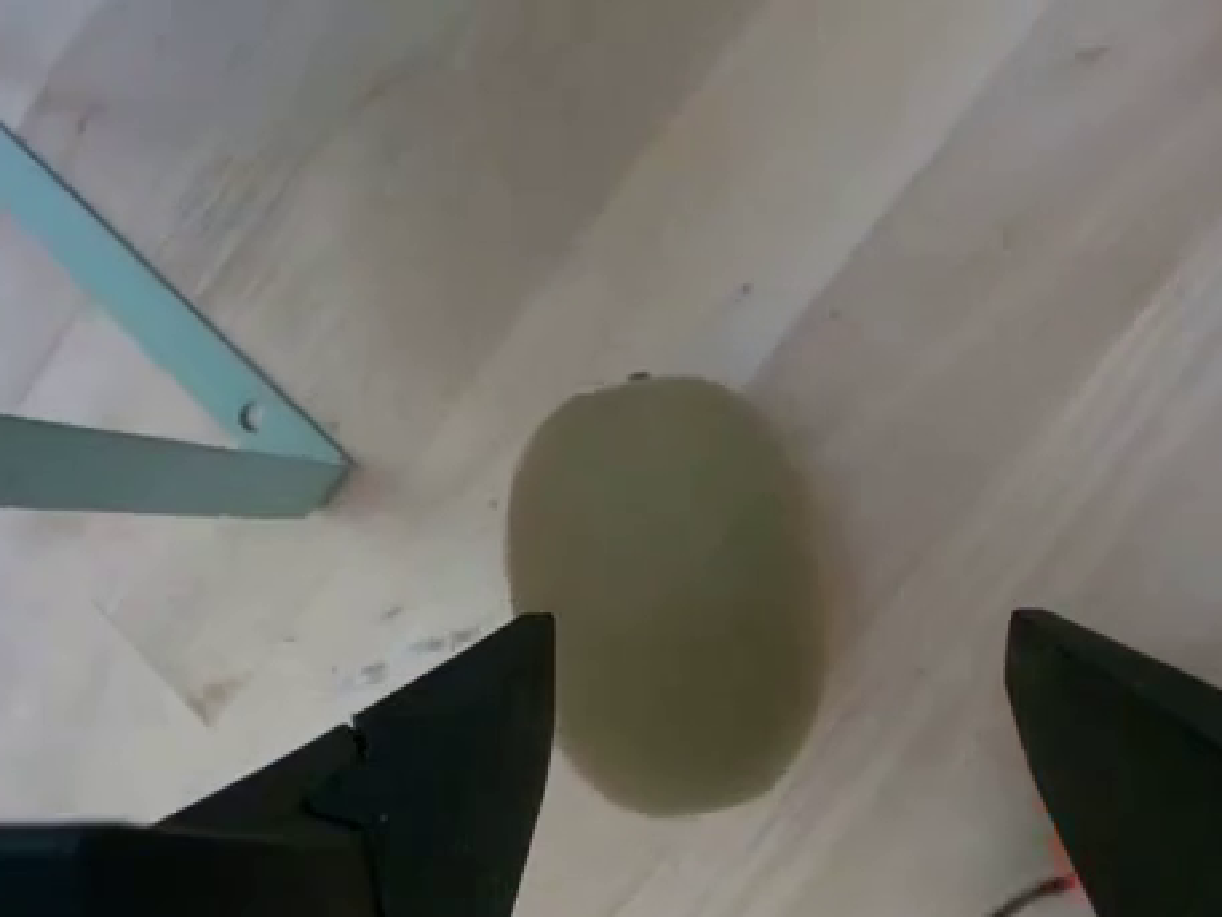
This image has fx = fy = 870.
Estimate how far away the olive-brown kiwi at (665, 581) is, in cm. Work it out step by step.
Physical size: about 8.1 cm
Endpoints: (638, 377), (696, 814)
Apparent size = sqrt((696 - 638)^2 + (814 - 377)^2) = 441 px
Depth = focal length * physical size / apparent size = 870 * 8.1 / 441 = 16.0 cm
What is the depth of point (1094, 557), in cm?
15.3
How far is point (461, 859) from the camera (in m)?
0.075
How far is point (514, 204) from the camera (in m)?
0.181
